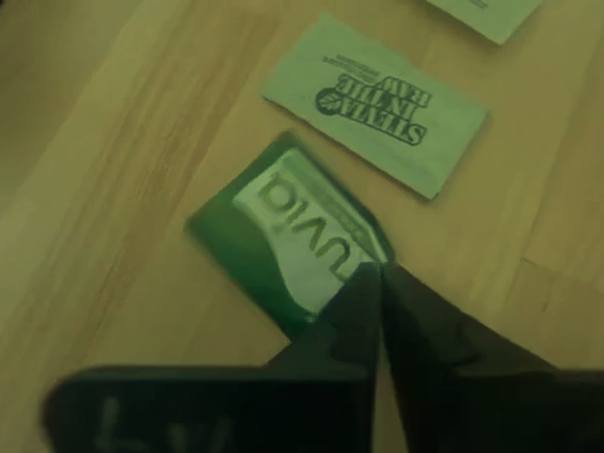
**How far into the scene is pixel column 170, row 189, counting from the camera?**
116 mm

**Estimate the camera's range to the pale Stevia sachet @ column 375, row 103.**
112 mm

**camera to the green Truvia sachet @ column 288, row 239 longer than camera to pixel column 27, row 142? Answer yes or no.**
no

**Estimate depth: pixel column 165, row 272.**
112 mm

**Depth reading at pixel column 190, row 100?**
121 mm

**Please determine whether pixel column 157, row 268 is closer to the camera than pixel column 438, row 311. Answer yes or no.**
no

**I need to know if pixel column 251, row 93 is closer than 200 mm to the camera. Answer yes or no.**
yes

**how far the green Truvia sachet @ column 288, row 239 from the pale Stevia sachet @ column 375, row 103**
45 mm

